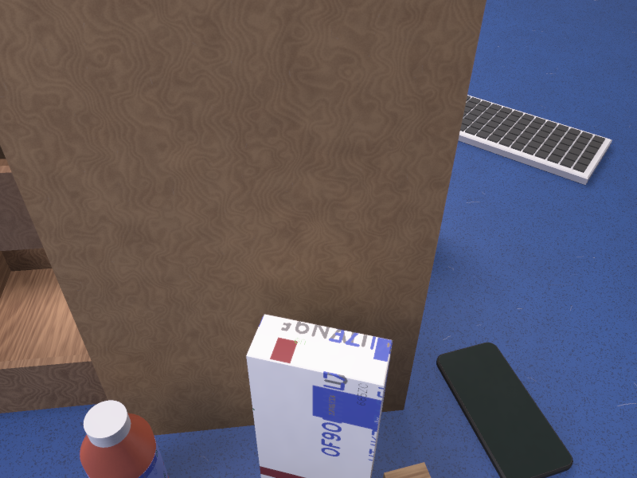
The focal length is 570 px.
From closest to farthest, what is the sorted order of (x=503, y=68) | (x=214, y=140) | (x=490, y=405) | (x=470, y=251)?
1. (x=214, y=140)
2. (x=490, y=405)
3. (x=470, y=251)
4. (x=503, y=68)

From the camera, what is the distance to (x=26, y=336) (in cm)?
58.6

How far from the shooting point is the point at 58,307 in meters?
0.62

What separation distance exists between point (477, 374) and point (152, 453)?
1.045 ft

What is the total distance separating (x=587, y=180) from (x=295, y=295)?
57.9 cm

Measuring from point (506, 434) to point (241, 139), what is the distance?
1.229ft

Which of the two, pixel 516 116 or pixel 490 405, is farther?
pixel 516 116

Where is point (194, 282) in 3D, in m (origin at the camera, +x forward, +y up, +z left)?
(0.402, -0.031, 0.088)

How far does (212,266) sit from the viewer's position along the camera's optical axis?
0.39m

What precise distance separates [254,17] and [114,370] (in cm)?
30.6

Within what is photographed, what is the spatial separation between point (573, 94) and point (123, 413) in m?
0.95

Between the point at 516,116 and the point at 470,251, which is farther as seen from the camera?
the point at 516,116

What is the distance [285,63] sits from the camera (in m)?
0.30

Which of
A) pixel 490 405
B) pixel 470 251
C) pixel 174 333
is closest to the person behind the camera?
pixel 174 333

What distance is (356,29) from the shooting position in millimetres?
295

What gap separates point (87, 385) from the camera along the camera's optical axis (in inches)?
20.15

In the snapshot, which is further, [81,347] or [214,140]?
[81,347]

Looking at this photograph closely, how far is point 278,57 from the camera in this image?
30.0cm

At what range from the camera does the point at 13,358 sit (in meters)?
0.56

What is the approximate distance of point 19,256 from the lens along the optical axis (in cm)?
64.2

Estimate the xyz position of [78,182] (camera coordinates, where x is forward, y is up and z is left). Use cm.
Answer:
(33.6, 3.4, 14.2)

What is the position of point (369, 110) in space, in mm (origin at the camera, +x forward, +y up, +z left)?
(328, 74, -30)

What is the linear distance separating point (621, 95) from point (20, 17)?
41.07 inches
